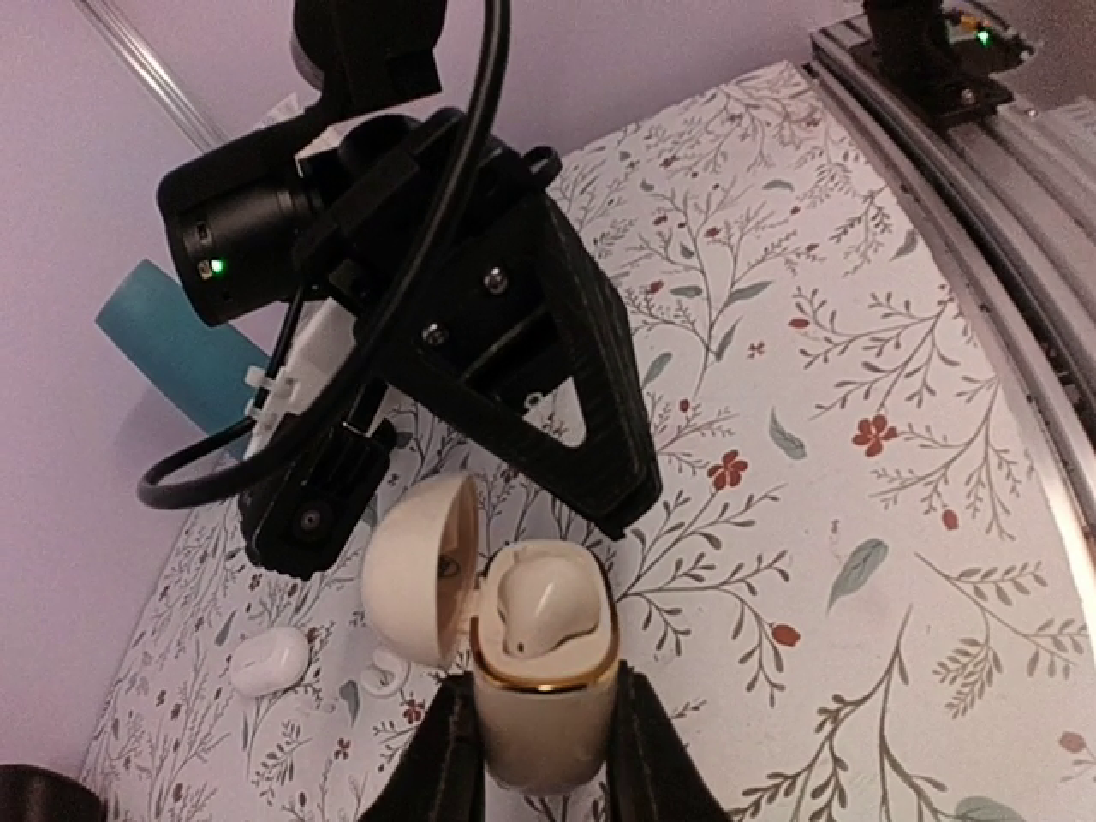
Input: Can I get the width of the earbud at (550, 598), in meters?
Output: About 0.014 m across.
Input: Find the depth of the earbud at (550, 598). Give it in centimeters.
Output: The camera is 7.8 cm from the earbud at (550, 598).
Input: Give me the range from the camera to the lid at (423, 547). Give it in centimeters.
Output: Around 8.2 cm.
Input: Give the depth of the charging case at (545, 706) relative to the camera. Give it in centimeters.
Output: It's roughly 7.1 cm from the lens.
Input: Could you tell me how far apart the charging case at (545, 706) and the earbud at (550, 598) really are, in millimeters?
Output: Estimated: 15 mm.
